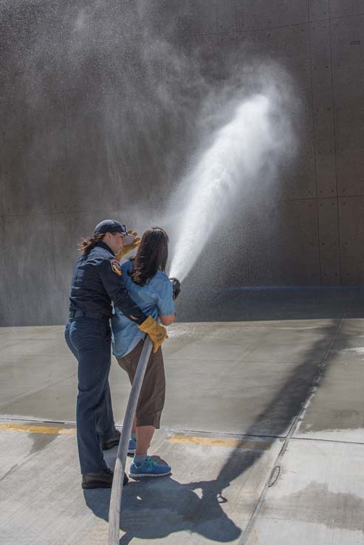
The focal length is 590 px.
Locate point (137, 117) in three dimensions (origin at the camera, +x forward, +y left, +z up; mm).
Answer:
(12156, 915, 3210)

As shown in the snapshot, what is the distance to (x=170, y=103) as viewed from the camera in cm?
1188

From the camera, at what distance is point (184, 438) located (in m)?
4.07

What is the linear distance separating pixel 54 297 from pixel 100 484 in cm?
909

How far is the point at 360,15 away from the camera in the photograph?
1089cm

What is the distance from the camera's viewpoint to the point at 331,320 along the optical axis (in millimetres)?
7930

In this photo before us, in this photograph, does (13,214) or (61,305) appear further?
(13,214)

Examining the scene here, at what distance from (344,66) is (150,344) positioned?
9348 mm

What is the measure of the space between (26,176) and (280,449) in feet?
35.1

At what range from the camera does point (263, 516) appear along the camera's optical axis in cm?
297

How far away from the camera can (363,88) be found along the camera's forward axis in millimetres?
10969

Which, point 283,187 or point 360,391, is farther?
point 283,187

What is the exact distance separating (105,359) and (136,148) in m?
9.28

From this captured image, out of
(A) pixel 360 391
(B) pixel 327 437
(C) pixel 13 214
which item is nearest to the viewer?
(B) pixel 327 437

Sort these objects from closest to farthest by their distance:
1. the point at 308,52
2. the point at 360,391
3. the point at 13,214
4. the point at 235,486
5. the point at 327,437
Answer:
the point at 235,486 → the point at 327,437 → the point at 360,391 → the point at 308,52 → the point at 13,214

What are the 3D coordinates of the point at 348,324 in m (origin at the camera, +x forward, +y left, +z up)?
(7.62, -2.15, -0.67)

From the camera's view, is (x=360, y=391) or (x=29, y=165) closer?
(x=360, y=391)

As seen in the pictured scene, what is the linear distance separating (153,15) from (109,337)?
9.98 meters

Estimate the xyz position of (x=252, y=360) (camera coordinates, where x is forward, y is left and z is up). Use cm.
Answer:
(607, -72, -91)

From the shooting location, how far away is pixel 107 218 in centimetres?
1264

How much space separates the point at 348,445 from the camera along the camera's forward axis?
3764 millimetres

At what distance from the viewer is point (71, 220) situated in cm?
1281

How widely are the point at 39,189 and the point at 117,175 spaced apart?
1.91 meters
